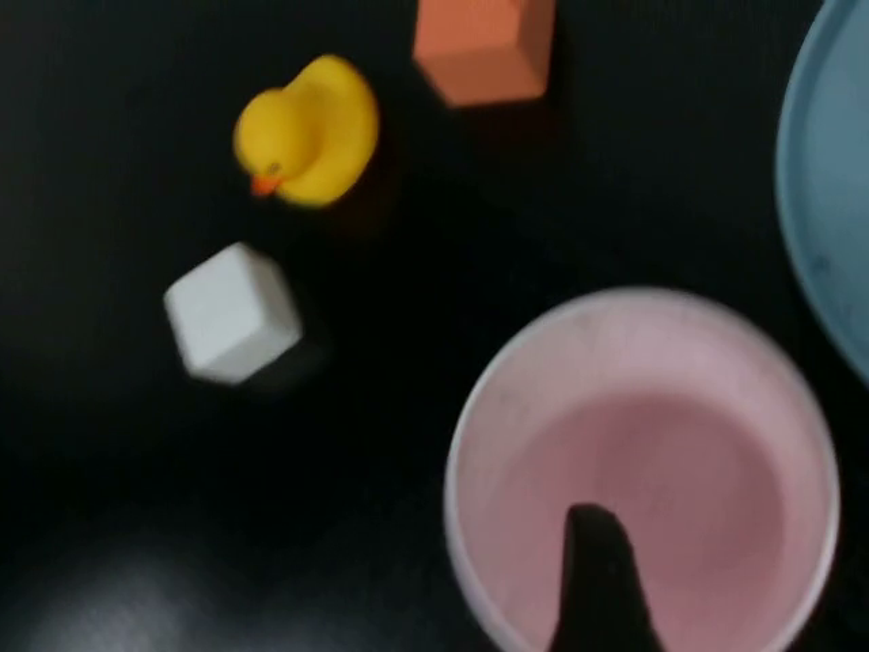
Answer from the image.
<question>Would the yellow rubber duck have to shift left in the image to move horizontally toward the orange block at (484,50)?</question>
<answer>no</answer>
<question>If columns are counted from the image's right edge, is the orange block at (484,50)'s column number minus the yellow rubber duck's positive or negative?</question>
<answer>negative</answer>
